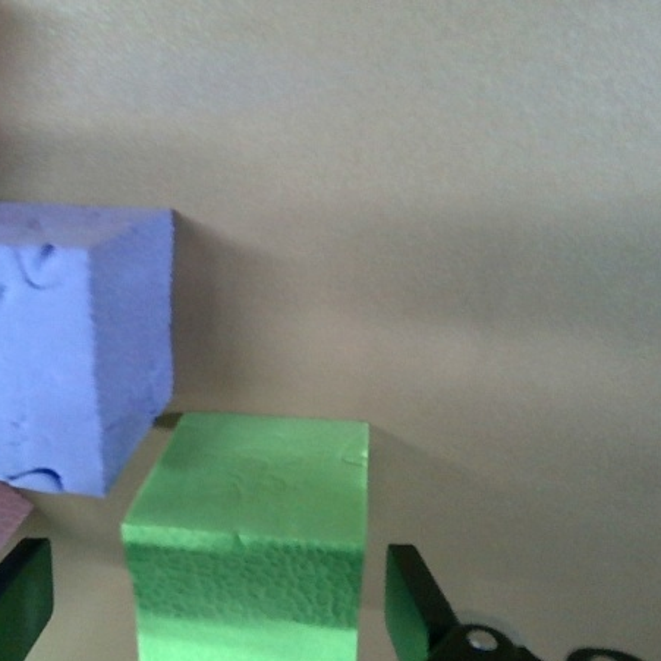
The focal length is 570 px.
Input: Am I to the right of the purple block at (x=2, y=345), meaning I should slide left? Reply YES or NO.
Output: YES
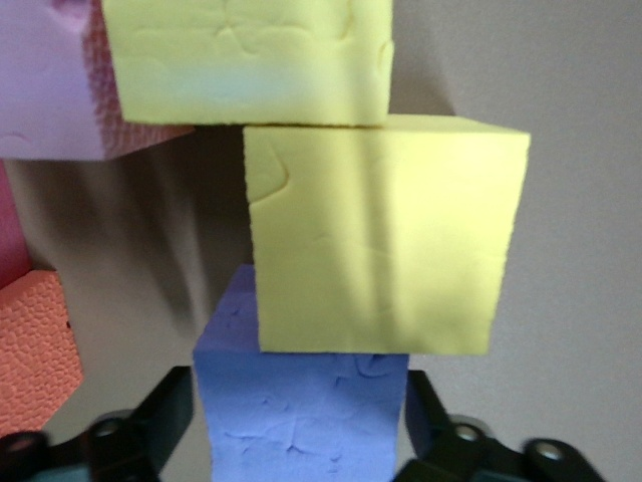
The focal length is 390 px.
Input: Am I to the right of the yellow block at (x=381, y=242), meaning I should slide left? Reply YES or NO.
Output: NO
